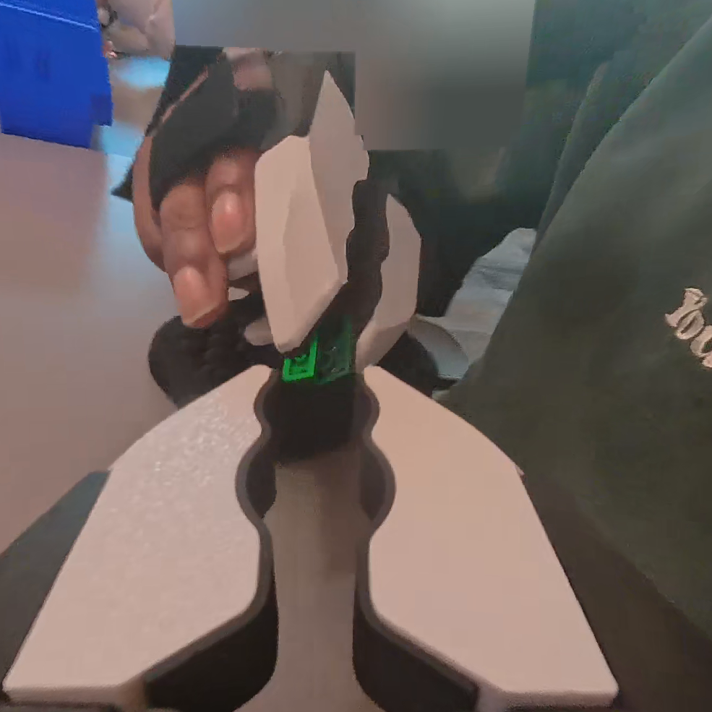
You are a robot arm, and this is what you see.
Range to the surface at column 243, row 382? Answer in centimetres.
roughly 11.6 cm
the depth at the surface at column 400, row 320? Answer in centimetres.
roughly 17.6 cm
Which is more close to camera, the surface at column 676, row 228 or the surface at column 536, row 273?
the surface at column 676, row 228
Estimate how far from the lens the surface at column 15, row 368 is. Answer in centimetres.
roughly 29.6 cm
